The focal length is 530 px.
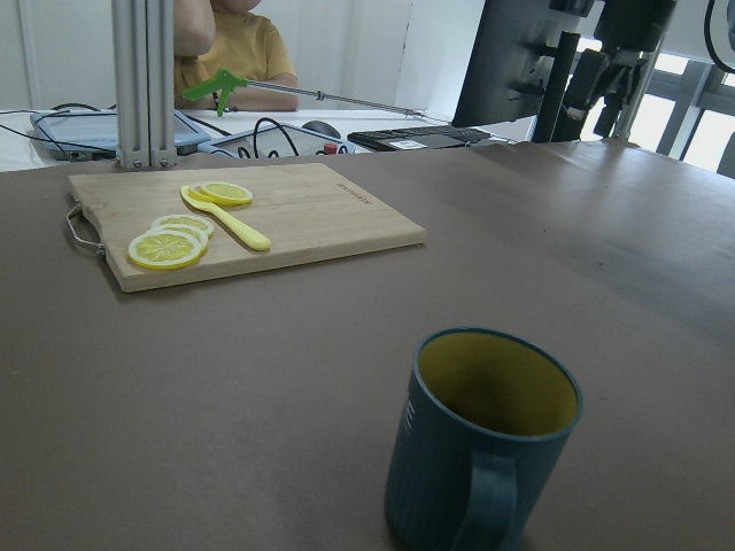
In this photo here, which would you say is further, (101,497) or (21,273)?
(21,273)

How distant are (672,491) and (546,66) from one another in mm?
1133

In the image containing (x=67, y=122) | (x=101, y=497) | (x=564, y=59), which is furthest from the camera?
(x=564, y=59)

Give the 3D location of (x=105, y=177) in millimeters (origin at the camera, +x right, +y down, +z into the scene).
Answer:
(-296, -114, 601)

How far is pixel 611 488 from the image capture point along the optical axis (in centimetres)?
33.5

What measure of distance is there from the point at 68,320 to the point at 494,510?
33.4 centimetres

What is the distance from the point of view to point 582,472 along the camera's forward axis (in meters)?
0.34

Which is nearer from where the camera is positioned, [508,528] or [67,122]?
[508,528]

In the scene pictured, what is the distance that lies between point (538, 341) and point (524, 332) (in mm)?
16

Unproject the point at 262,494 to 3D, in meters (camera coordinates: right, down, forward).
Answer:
(-0.058, 0.118, 0.291)

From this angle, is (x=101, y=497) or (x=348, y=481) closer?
(x=101, y=497)

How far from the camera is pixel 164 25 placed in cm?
61.0

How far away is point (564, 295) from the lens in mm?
562

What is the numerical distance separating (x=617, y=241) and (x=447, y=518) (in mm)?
596

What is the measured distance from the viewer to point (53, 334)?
379 millimetres

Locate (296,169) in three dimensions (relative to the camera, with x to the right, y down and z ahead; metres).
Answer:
(-0.098, -0.150, 0.734)

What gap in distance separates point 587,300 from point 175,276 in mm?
408

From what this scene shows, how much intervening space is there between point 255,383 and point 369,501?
11.7 centimetres

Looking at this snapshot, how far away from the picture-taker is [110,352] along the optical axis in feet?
1.22

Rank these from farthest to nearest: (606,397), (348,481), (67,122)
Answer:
(67,122), (606,397), (348,481)

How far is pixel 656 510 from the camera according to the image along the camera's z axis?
0.33 m

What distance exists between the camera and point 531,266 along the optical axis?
2.003ft

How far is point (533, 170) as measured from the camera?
99.9cm
